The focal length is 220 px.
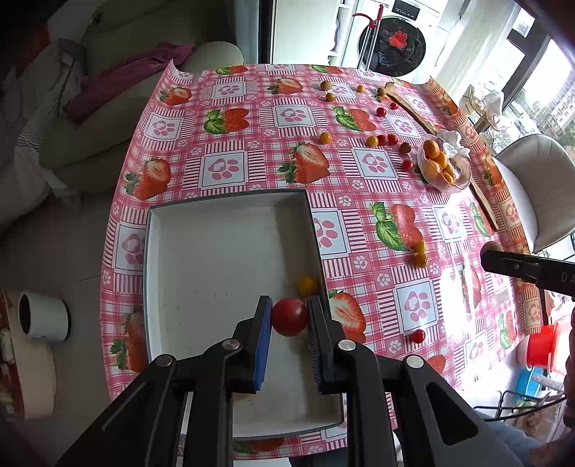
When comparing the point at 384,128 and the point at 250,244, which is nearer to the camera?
the point at 250,244

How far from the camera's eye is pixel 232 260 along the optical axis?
0.880 ft

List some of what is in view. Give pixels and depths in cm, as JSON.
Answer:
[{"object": "white tray", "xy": [201, 251], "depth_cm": 26.8}]

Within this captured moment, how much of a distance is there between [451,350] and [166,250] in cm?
44.7

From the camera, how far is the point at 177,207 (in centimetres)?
26.2

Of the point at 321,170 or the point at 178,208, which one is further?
the point at 321,170

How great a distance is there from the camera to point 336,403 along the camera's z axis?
8.08 inches

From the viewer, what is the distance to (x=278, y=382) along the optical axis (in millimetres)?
223

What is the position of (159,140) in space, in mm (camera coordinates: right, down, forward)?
(-238, -192, 321)

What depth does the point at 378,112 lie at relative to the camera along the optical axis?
394 millimetres

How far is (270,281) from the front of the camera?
26.3cm

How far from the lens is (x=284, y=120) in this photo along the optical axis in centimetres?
36.5

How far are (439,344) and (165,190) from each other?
0.479 meters

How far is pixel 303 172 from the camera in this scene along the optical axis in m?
0.325

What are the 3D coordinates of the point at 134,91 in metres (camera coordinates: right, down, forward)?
(-0.568, -0.565, 0.512)

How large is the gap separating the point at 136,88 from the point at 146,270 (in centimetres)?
78.0

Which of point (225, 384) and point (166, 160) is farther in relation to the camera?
point (166, 160)

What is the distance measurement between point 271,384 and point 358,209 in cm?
26.3
